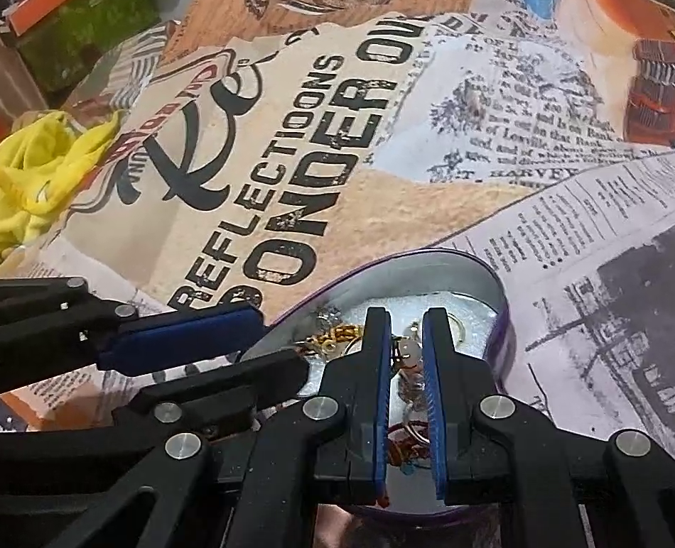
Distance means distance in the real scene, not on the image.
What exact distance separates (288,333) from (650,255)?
157 millimetres

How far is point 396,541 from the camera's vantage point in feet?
0.42

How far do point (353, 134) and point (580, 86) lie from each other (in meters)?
0.16

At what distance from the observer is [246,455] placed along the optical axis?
0.07 m

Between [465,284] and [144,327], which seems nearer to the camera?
[144,327]

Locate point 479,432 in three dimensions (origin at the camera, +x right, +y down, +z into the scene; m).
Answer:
(0.026, 0.031, 0.077)

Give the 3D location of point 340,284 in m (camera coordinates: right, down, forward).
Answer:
(0.001, 0.004, 0.169)

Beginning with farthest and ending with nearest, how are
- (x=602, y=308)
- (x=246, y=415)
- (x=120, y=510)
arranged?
(x=602, y=308)
(x=246, y=415)
(x=120, y=510)

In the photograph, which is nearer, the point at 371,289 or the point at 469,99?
the point at 371,289

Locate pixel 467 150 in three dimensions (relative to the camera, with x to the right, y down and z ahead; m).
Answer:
(0.074, -0.070, 0.235)

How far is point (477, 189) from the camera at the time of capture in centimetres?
20.9

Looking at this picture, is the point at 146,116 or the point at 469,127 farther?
the point at 146,116

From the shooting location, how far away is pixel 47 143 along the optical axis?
1.829 ft

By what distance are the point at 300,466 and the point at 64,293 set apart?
0.367 feet

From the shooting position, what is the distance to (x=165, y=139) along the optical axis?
28.9 cm

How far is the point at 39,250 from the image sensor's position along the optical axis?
0.24 m

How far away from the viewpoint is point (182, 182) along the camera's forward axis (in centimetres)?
27.6

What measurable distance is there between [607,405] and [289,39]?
440 millimetres

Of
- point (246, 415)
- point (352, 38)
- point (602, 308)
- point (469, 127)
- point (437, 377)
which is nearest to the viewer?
point (437, 377)

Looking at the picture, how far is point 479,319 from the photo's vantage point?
0.497 ft

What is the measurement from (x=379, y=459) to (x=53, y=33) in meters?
1.70

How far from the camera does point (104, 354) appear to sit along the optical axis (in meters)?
0.12

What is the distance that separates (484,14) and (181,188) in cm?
36.2
